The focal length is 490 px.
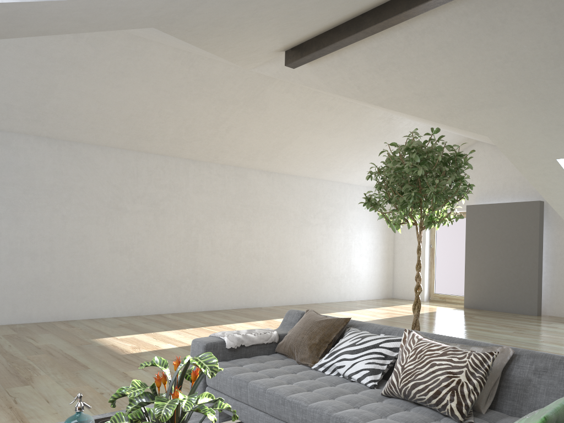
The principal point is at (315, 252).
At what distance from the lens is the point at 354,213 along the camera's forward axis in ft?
38.2

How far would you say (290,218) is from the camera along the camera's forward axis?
409 inches

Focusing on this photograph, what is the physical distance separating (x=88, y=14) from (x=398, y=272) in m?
10.3

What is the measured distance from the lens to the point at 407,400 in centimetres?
247

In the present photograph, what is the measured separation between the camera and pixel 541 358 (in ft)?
7.75

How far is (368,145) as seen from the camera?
9853mm

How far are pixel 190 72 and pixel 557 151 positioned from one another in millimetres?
5031

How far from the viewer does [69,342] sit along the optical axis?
5.85 meters

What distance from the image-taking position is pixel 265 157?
9.39 meters

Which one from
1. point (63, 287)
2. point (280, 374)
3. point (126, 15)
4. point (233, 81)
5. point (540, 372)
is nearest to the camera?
point (540, 372)

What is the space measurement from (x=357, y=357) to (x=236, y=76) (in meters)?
5.35

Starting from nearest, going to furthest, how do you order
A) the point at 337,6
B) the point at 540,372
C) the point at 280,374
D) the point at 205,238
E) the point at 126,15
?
the point at 540,372
the point at 280,374
the point at 126,15
the point at 337,6
the point at 205,238

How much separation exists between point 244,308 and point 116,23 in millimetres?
6855

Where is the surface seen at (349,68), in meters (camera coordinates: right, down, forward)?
(0.42, -2.31, 6.15)

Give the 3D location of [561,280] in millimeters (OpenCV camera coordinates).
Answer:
(4747, 552, 9446)

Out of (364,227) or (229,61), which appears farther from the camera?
(364,227)

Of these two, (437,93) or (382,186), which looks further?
(437,93)

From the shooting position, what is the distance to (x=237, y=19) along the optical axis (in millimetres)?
4001

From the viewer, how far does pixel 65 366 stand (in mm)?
4671

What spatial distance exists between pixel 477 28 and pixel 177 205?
574 centimetres

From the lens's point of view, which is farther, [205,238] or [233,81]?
[205,238]

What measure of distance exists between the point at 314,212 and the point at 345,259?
1415 mm

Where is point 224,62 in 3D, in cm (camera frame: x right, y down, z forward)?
(-121, -253, 652)
